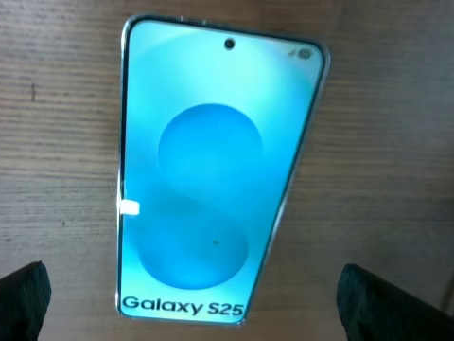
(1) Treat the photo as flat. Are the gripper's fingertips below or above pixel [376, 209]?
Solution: The gripper's fingertips appear below pixel [376, 209] in the photo.
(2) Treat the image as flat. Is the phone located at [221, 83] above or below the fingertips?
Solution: In the image, the phone located at [221, 83] is above the fingertips.
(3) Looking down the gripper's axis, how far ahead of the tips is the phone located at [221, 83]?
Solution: The forward offset of the phone from the gripper's fingertips along the gripper's pointing direction is 1.5 inches.
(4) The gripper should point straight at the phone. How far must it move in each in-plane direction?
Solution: To point right at the phone, I need to shift 0.4 inches to the right and 2.1 inches up.
